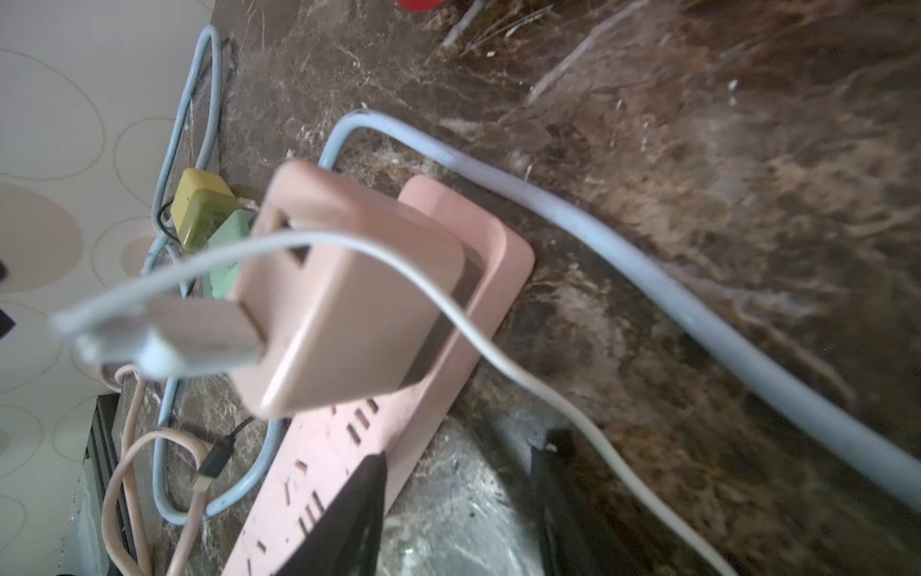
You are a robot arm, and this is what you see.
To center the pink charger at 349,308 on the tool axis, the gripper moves 2.1 cm left and 5.7 cm up.
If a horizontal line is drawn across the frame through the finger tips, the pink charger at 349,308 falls above it.
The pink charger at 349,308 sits 6.0 cm from the camera.
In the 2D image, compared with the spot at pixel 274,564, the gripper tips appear higher.
